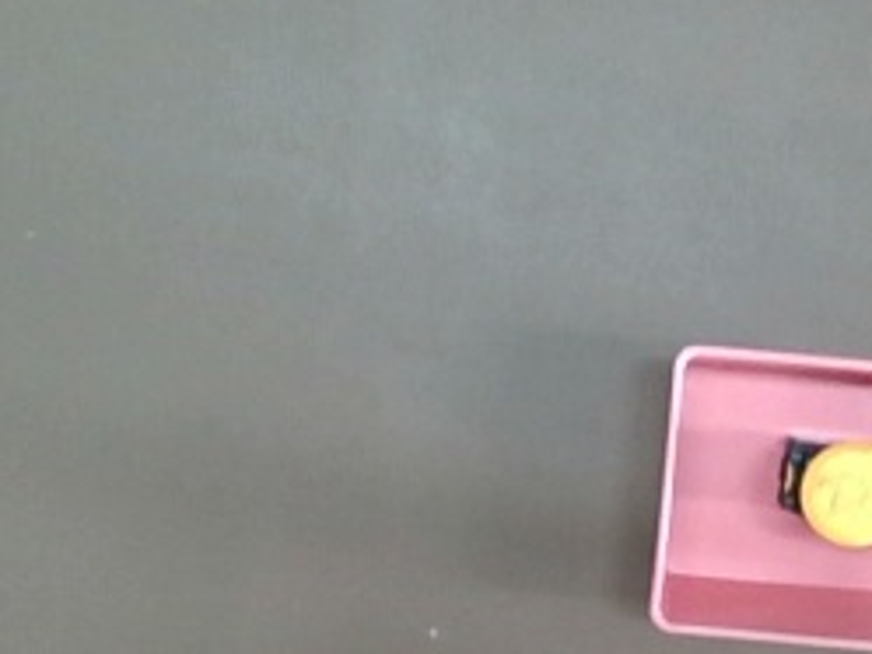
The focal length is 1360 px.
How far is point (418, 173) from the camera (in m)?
0.56
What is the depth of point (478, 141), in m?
0.56
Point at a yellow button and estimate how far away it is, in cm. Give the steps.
Position in the image: (852, 498)
Edge pixels: (849, 442), (849, 547)
Span in the image = 547 - 442 = 105 px
Physical span ~ 3.9 cm
Distance = focal length * physical span / span in the image = 1360 * 3.9 / 105 = 50.5 cm
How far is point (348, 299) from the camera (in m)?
0.57
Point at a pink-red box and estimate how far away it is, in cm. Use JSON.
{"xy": [845, 613], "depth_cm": 55.4}
